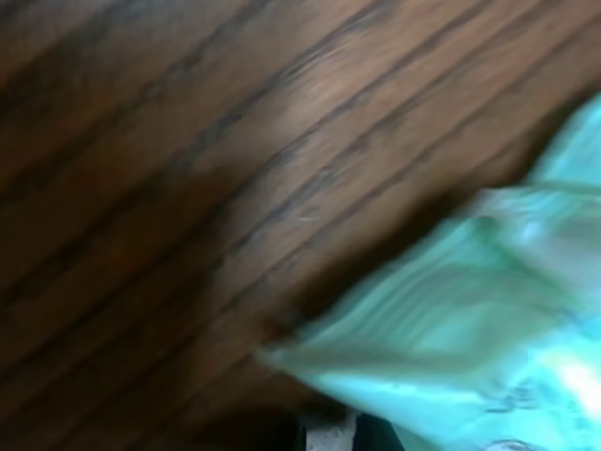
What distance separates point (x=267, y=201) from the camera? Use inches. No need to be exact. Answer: About 3 inches.
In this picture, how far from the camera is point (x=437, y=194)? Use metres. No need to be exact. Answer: About 0.09 metres.
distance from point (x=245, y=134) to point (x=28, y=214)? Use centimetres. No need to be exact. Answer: About 3 centimetres.
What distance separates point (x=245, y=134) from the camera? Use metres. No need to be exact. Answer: About 0.08 metres.
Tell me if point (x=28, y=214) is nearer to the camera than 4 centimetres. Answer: No.
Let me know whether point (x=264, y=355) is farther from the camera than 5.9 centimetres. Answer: Yes.
